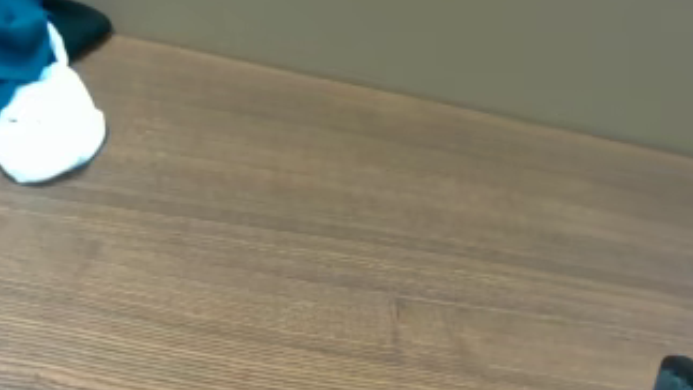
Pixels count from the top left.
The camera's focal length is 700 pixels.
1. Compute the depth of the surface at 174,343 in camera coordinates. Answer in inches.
12.8 inches
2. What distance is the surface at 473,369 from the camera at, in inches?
14.4 inches
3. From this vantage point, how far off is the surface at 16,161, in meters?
0.390 meters
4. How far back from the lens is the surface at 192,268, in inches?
14.6 inches
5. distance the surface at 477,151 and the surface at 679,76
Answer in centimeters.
21.3 centimeters
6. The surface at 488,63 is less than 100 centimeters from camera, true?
yes
